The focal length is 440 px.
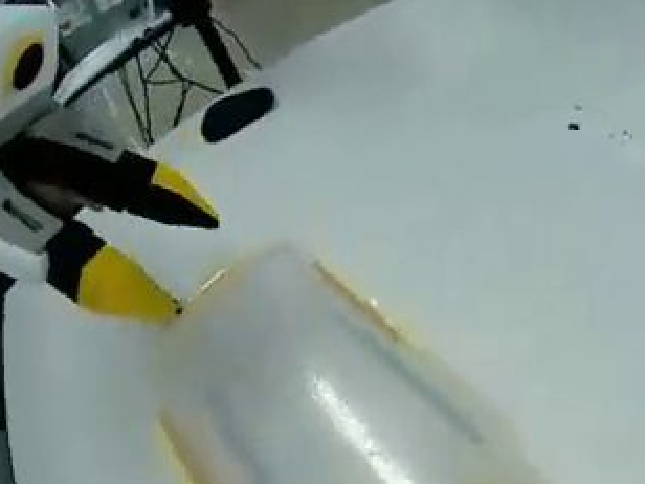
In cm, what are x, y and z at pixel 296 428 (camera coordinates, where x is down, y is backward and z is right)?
(10.7, -24.0, -1.8)

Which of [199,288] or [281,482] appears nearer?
[281,482]

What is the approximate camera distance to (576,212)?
0.877ft

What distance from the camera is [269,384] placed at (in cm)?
26.8

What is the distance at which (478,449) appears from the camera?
19.2cm

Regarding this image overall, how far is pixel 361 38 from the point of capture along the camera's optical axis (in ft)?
2.051

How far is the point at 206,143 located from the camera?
553 millimetres

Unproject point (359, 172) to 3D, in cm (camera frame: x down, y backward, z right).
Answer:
(-6.0, -38.2, 3.1)

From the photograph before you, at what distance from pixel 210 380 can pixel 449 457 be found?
0.170 m

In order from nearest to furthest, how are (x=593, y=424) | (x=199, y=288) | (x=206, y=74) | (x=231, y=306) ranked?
1. (x=593, y=424)
2. (x=231, y=306)
3. (x=199, y=288)
4. (x=206, y=74)

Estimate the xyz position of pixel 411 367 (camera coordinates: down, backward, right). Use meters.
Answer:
(0.071, -0.239, 0.050)

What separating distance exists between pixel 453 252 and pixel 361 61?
371 mm

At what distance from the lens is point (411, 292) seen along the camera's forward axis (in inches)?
10.80

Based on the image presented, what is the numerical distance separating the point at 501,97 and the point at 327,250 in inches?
9.28

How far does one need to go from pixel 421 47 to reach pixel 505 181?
0.308 m

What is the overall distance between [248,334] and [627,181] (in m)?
0.301

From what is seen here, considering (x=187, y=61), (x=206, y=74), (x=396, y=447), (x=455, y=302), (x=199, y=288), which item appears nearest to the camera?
(x=396, y=447)

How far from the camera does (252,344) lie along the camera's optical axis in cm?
29.5

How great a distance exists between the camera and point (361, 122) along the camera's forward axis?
44.0 cm

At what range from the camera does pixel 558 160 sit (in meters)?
0.308

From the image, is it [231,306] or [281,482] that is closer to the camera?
[281,482]

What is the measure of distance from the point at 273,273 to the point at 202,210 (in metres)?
0.103

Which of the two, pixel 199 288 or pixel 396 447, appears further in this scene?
pixel 199 288
